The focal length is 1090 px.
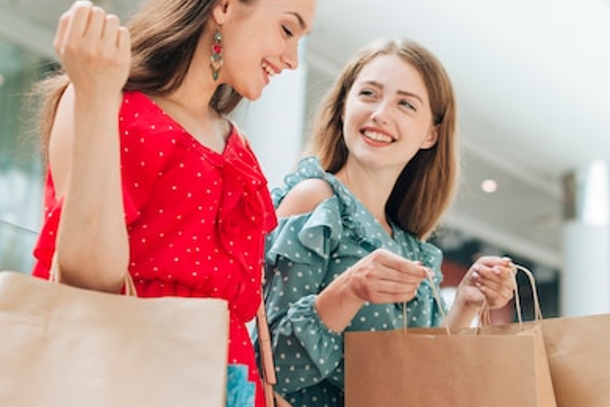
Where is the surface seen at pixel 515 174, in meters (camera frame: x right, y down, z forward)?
(2.50, -0.34, 12.79)

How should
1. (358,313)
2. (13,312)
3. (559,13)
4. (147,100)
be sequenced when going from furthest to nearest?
(559,13), (358,313), (147,100), (13,312)

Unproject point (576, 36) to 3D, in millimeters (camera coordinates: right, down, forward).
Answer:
(2728, -1675, 10816)

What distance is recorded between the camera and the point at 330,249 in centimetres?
240

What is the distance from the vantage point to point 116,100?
4.70 feet

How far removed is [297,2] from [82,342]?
2.91ft

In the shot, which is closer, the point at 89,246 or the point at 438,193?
the point at 89,246

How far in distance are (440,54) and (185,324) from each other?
848 cm

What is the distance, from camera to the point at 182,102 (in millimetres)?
1907

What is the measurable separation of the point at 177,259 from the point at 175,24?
462mm

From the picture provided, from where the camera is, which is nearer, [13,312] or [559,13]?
[13,312]

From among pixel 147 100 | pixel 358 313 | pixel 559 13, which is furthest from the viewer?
pixel 559 13

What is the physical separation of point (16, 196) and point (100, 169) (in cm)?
909

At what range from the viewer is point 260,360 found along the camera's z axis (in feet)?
6.74

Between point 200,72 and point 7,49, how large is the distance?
8.72 m

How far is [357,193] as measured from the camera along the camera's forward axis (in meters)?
2.64

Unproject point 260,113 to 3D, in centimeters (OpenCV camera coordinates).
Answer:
(-32, -65, 791)

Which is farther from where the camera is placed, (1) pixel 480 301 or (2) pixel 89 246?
(1) pixel 480 301

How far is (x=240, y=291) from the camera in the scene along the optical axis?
1805 mm

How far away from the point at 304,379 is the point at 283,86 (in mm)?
5944

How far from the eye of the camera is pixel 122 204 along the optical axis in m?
1.50

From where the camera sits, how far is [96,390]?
4.27 feet

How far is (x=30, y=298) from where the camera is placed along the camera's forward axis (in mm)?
1304
